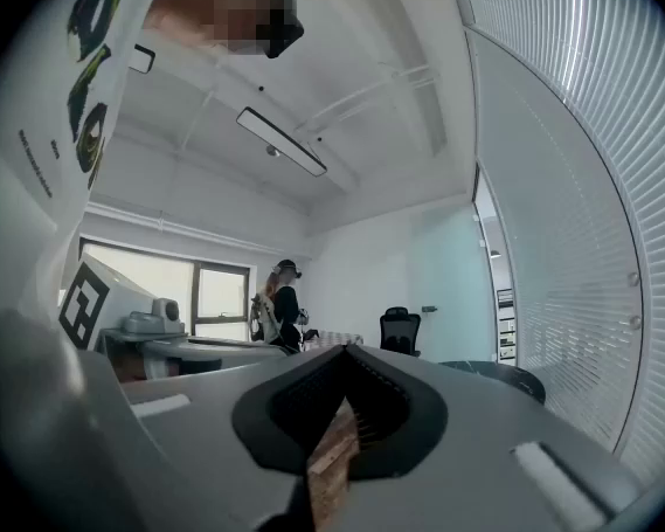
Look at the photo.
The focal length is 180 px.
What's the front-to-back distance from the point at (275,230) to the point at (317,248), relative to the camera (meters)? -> 0.55 metres
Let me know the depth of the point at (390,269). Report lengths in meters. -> 2.58 metres
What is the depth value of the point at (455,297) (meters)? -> 1.94 metres
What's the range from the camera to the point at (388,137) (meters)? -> 2.27 metres
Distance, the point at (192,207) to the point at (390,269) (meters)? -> 2.98 metres
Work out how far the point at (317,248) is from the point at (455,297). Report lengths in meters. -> 2.66 metres
